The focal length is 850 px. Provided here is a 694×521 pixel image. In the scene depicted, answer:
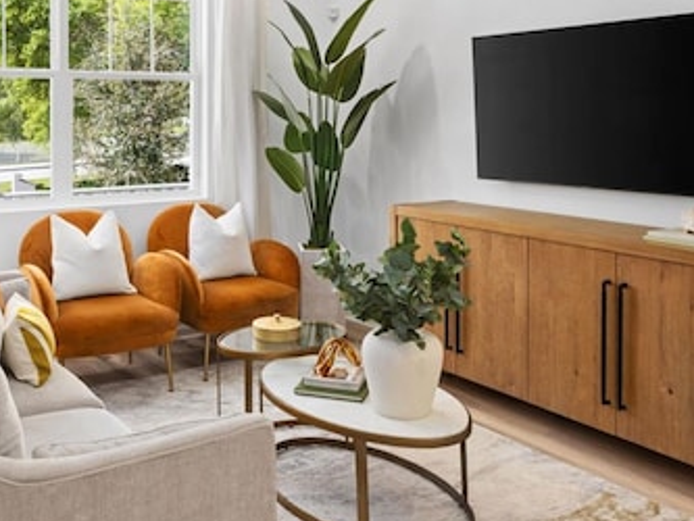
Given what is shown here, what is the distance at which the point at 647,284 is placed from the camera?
3256 millimetres

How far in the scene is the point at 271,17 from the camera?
5.28 metres

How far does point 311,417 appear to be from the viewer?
267 centimetres

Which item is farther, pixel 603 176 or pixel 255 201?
pixel 255 201

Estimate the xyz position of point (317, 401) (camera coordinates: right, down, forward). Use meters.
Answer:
(-0.10, 0.46, 2.81)

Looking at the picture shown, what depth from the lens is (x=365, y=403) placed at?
9.20 feet

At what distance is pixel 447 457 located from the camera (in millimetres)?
3382

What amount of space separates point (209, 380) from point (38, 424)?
187 cm

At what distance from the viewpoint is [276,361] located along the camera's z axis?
3222mm

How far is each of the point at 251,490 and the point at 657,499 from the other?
1893mm

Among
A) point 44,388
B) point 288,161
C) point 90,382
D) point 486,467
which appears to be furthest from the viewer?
point 288,161

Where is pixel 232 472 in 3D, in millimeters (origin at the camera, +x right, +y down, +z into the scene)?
(-234, 428, 1714)

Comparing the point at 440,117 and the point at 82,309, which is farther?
the point at 440,117

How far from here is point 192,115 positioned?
515 centimetres

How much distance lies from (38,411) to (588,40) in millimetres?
2764

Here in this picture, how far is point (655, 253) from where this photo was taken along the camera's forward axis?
10.5ft

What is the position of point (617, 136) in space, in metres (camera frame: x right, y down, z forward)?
(1.15, -0.53, 3.75)

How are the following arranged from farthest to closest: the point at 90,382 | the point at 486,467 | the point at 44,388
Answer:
the point at 90,382 > the point at 486,467 > the point at 44,388

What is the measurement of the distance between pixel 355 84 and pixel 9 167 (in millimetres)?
2003

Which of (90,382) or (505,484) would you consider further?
(90,382)

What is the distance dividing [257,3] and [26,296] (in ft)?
8.02

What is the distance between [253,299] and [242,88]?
1.43 meters

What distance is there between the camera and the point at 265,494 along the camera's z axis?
5.80 ft
